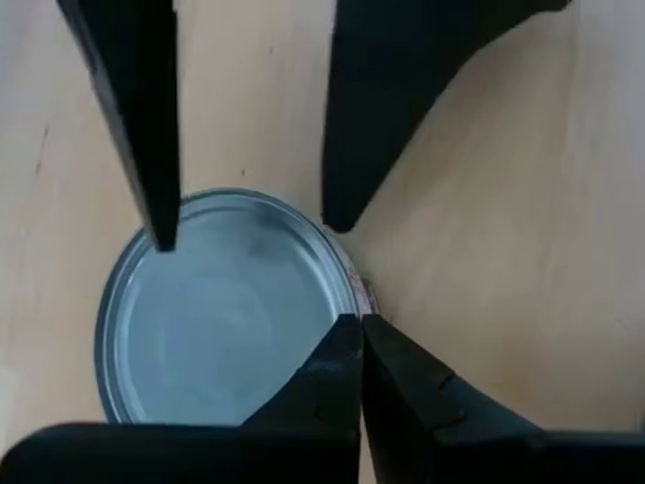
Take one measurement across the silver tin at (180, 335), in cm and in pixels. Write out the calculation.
Actual size ~ 8.3 cm
Edge pixels: (104, 402), (311, 222)
Size in the image = sqrt((311 - 104)**2 + (402 - 222)**2) = 274 px
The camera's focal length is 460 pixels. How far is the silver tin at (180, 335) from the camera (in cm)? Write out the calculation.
Distance from the camera = focal length * actual size / size in the image = 460 * 8.3 / 274 = 13.9 cm
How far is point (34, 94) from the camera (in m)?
0.209
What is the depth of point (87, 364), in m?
0.179
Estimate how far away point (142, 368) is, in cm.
13.8
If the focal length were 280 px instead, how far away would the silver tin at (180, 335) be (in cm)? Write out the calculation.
Distance from the camera = focal length * actual size / size in the image = 280 * 8.3 / 274 = 8.5 cm
